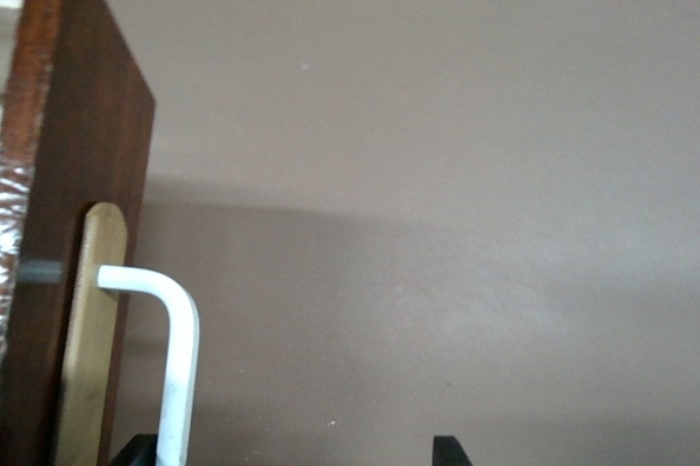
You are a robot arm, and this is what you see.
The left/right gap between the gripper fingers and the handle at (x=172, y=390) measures 3.6cm to the left.
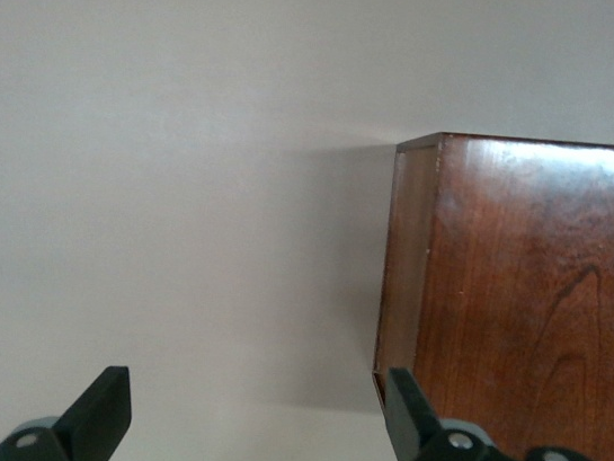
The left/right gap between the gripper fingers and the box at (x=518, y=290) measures 23.6cm to the right.
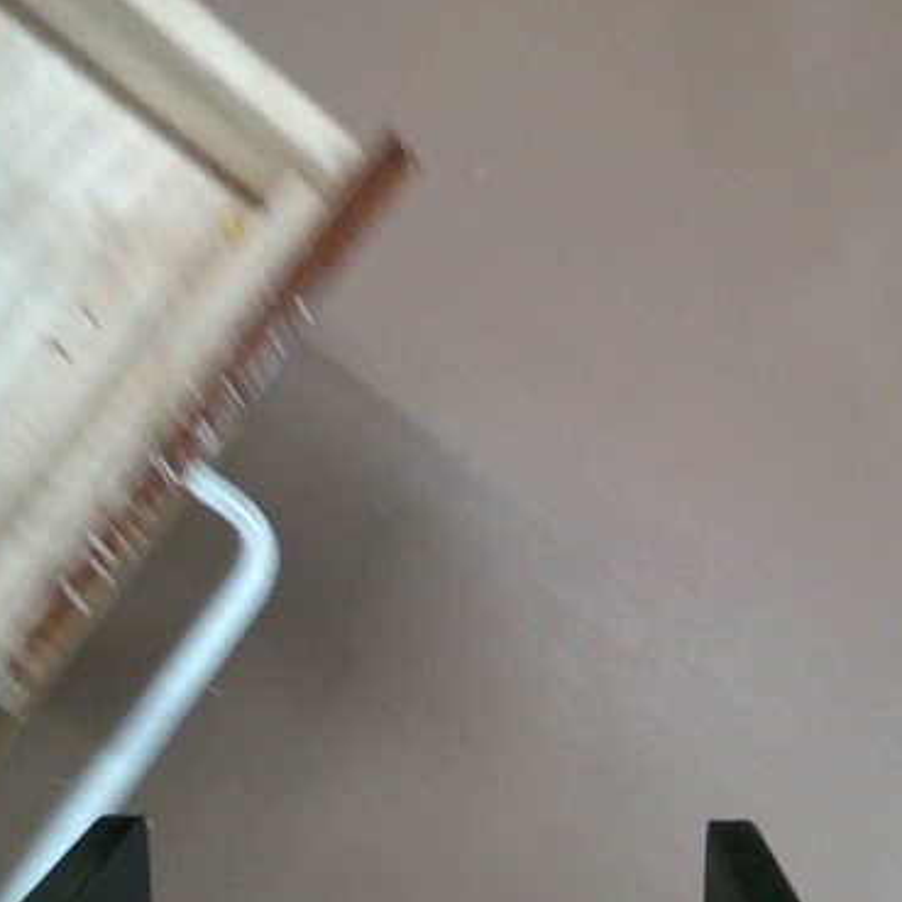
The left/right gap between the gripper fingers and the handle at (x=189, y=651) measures 10.5cm to the left.
